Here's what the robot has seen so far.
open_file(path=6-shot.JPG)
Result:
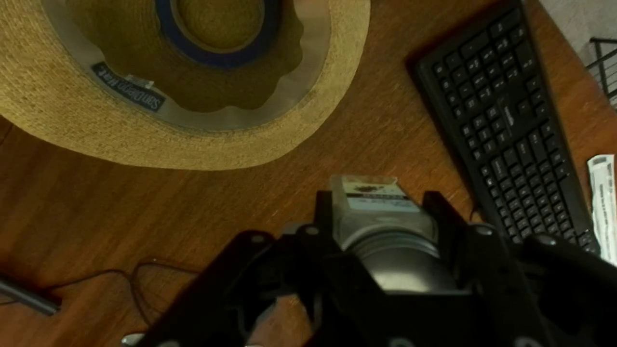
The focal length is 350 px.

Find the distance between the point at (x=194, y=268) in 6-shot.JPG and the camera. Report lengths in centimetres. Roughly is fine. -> ~46 cm
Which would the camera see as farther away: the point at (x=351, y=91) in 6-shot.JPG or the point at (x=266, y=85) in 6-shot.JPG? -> The point at (x=351, y=91) in 6-shot.JPG
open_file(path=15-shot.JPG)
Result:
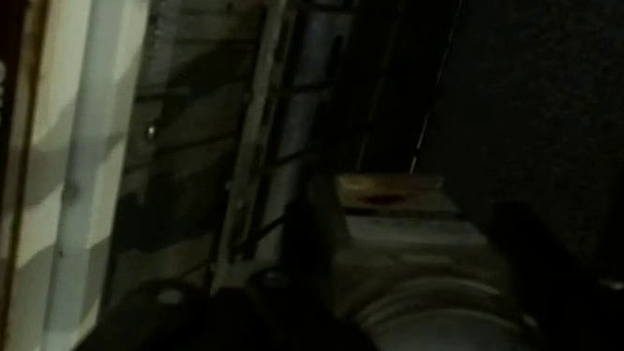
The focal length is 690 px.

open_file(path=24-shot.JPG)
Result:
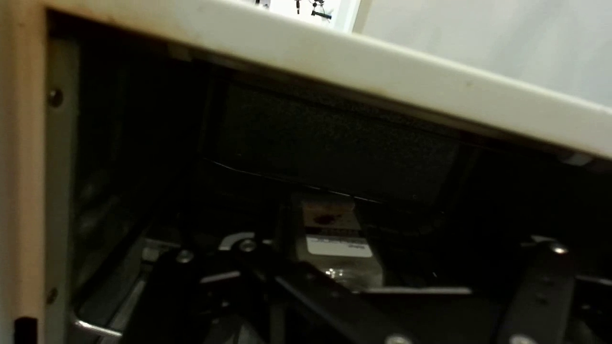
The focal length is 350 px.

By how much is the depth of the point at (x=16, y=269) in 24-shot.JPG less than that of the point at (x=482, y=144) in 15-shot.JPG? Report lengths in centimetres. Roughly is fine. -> 25 cm
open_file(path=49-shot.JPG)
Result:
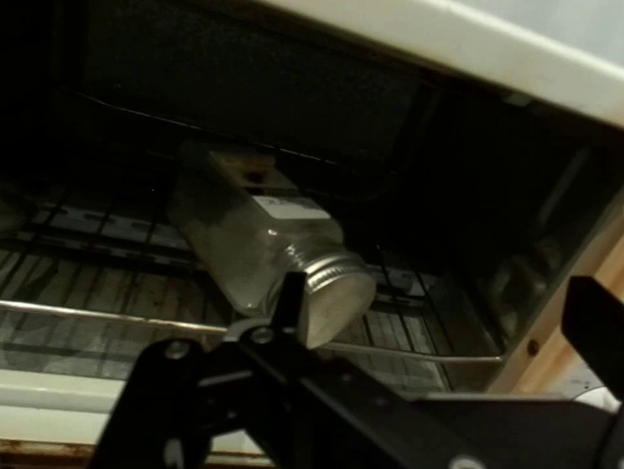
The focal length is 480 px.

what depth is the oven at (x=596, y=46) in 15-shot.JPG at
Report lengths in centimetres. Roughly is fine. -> ~34 cm
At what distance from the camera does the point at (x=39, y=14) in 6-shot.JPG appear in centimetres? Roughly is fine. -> ~23 cm
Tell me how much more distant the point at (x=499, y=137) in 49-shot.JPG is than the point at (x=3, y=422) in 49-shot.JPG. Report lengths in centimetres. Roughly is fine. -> ~9 cm
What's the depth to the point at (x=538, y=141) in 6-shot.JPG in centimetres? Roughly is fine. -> ~45 cm
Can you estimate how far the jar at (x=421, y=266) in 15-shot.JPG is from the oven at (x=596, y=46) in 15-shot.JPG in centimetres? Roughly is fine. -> ~24 cm
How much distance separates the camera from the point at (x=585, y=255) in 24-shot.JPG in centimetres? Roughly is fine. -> ~22 cm
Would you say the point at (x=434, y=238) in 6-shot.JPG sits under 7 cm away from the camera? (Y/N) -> N
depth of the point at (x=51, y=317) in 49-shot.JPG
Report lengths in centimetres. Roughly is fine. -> ~23 cm
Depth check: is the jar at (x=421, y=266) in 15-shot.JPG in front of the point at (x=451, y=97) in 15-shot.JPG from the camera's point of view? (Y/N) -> Y
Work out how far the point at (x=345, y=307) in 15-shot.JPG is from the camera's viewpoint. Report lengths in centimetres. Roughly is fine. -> ~14 cm
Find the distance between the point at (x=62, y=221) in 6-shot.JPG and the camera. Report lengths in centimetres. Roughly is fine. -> ~41 cm
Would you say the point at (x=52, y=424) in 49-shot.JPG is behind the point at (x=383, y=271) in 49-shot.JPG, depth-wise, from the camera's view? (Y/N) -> N
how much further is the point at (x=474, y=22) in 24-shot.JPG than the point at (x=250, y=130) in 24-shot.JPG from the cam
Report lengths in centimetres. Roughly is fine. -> ~96 cm
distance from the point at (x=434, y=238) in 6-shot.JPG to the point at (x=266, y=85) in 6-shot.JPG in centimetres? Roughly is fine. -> ~23 cm
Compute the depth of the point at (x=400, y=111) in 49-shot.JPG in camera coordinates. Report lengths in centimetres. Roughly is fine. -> ~37 cm
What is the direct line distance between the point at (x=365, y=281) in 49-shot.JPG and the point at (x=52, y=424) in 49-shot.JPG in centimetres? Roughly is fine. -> ~13 cm
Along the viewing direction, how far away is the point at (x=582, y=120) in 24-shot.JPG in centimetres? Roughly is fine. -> ~11 cm
